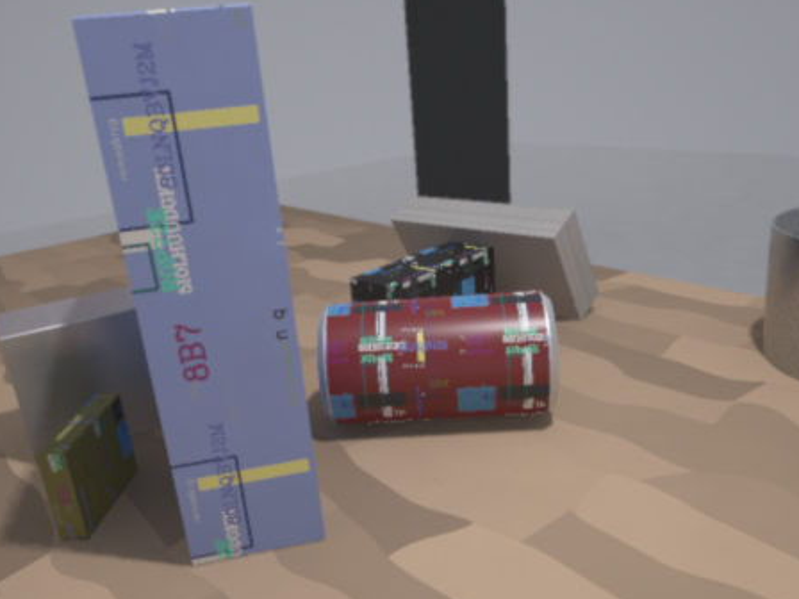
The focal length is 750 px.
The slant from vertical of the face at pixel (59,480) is 0°.
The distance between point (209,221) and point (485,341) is 6 inches.
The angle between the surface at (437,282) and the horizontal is 89°.
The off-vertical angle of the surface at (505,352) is 25°.
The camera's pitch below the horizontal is 18°.
